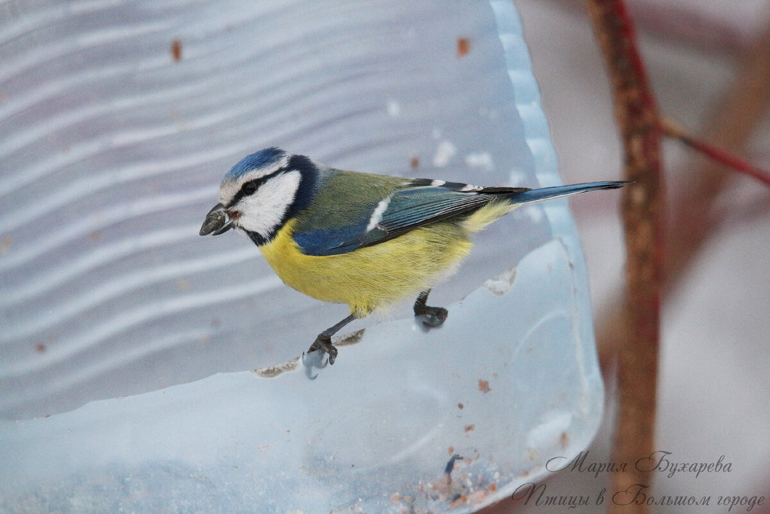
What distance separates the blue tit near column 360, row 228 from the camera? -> 311 mm, roughly.
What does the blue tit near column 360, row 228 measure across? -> Best guess: 51 mm.
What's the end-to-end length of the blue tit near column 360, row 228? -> About 113 mm, I think.
